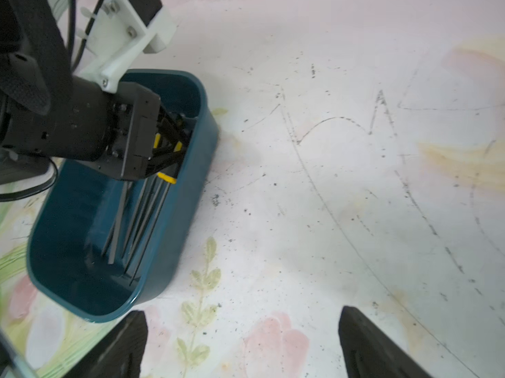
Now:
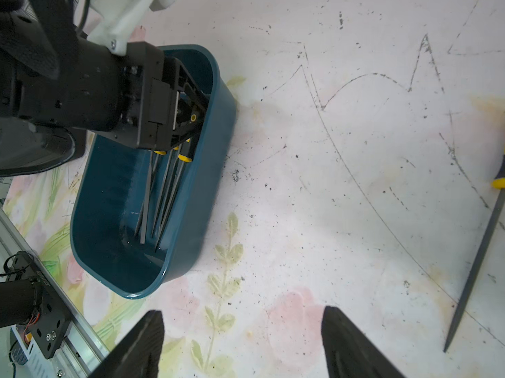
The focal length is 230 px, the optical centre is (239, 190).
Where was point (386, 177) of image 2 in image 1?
[354, 206]
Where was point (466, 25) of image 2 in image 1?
[410, 87]
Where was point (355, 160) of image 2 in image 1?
[327, 190]
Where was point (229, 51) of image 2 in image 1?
[212, 85]
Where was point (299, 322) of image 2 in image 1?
[277, 348]
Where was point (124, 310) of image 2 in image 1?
[80, 348]
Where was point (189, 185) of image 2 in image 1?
[172, 206]
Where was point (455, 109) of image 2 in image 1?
[406, 152]
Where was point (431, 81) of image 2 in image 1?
[386, 127]
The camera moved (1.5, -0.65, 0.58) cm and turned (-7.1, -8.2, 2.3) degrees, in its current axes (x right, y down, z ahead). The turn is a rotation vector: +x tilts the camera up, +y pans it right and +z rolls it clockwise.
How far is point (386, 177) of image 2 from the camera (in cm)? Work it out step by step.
In image 1: (354, 206)
Lens distortion: small
Corrected for the turn = (354, 206) rotated by (7.1, 8.2, -2.3) degrees = (399, 172)
Shift in x = 399 − 386 = 13 px
Pixels from centre = 399 − 239 = 160 px
Depth = (focal length × move right − pixels from centre × move ahead) / shift = (230 × 1.5 − 160 × 0.58) / 13 = (345 − 92.8) / 13 = 252.2 / 13 = 19.4 cm
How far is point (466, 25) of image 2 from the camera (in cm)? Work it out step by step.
In image 1: (410, 87)
Lens distortion: small, but non-square pixels can throw off triangulation
Estimated depth ≈ 19.2 cm
